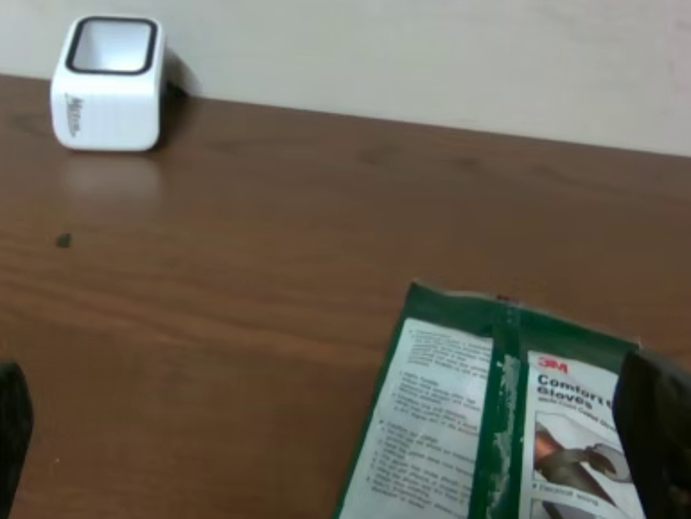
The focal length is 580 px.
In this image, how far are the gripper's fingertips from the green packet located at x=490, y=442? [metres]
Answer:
0.206 metres
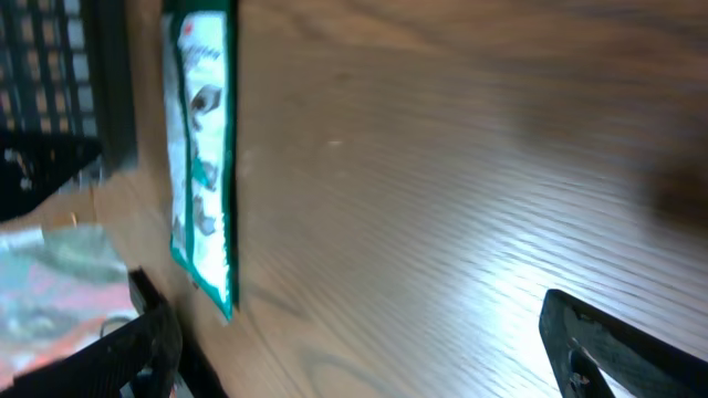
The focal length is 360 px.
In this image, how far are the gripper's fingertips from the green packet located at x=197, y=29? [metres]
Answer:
0.271 metres
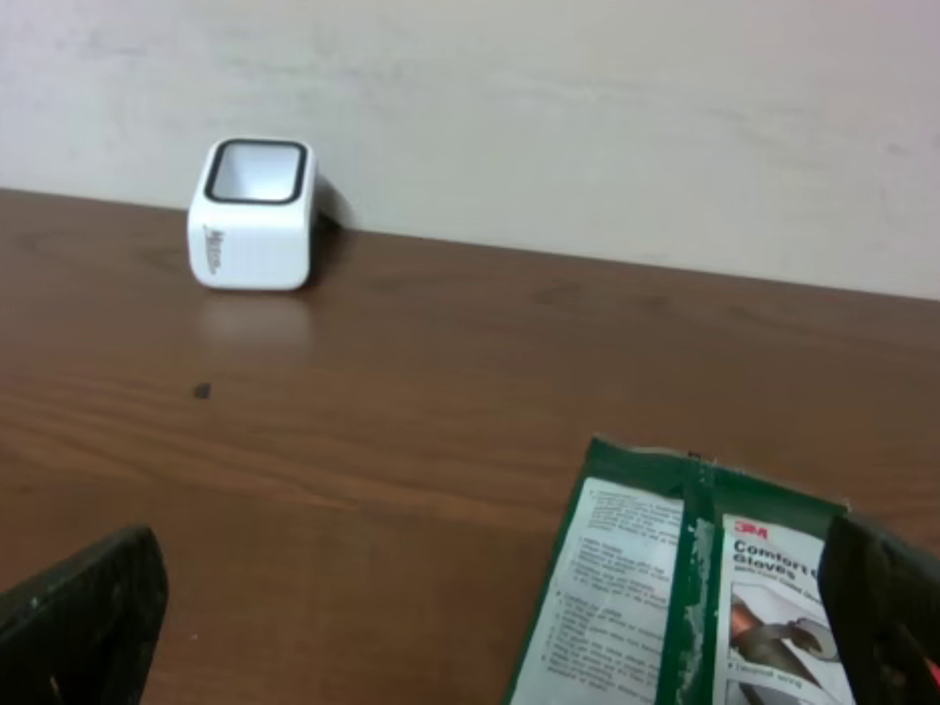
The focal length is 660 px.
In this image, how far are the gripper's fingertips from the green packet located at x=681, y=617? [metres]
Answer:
0.207 metres
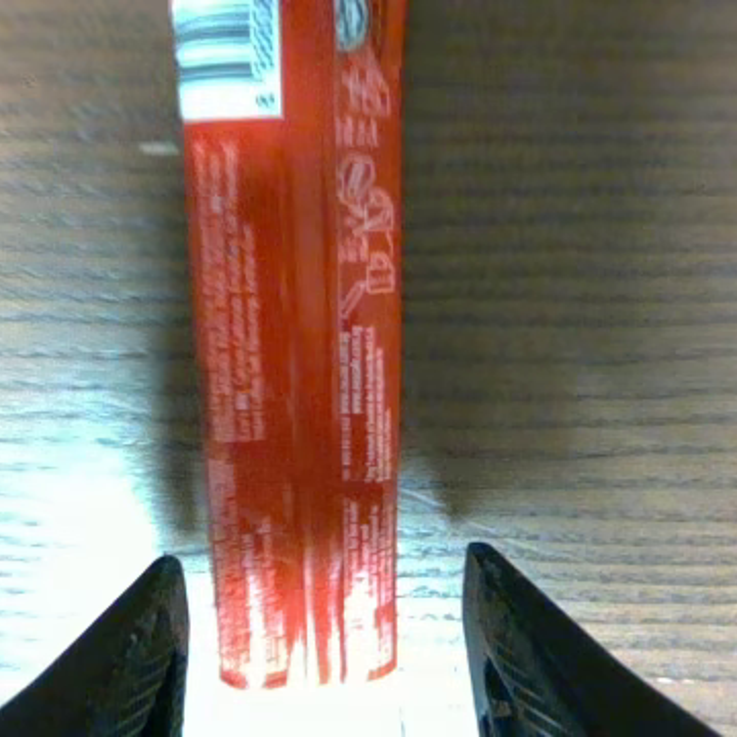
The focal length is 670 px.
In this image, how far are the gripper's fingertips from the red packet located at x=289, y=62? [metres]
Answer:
0.073 metres
